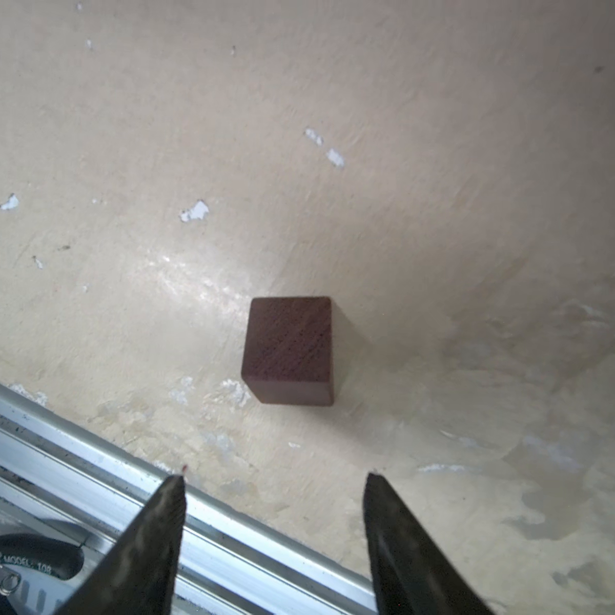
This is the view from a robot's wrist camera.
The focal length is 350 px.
Input: Please estimate the fingertips' distance from the dark cube. Reply in plain English.
Output: 42mm.
